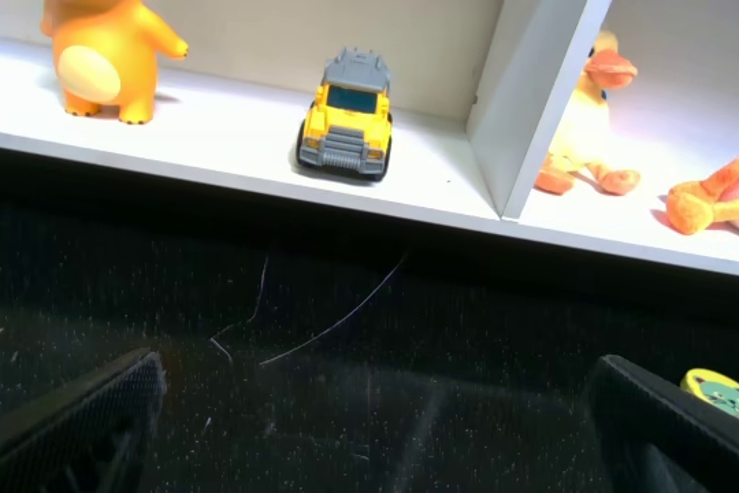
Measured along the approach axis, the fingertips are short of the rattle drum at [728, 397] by 0.179 m.
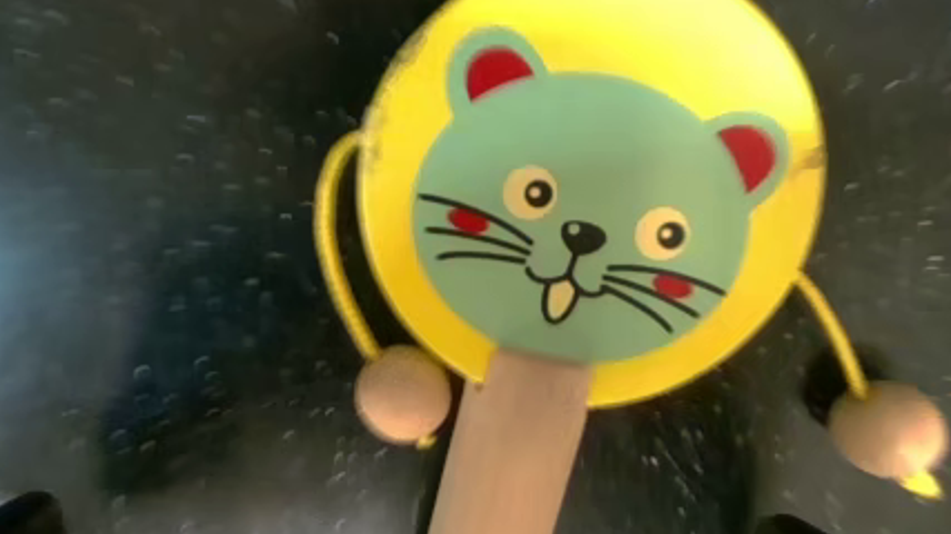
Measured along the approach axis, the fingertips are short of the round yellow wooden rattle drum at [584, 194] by 0.005 m.
